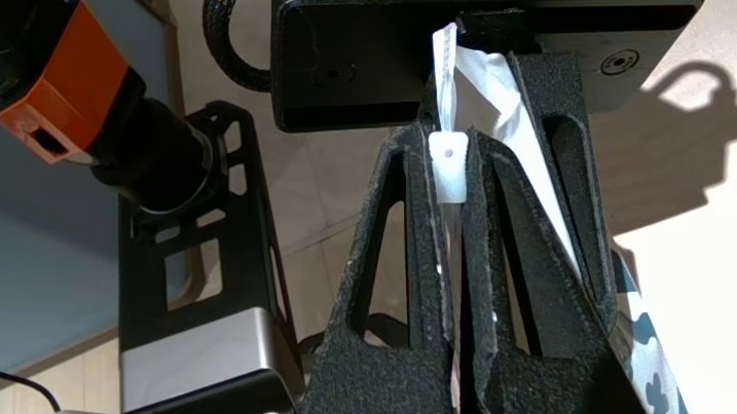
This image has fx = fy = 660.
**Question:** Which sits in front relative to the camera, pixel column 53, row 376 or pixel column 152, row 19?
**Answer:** Pixel column 53, row 376.

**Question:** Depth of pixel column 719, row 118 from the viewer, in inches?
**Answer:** 12 inches.

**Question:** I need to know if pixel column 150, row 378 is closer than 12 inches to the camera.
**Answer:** No.

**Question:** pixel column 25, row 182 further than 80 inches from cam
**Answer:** No.

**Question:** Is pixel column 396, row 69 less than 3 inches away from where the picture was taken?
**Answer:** No.

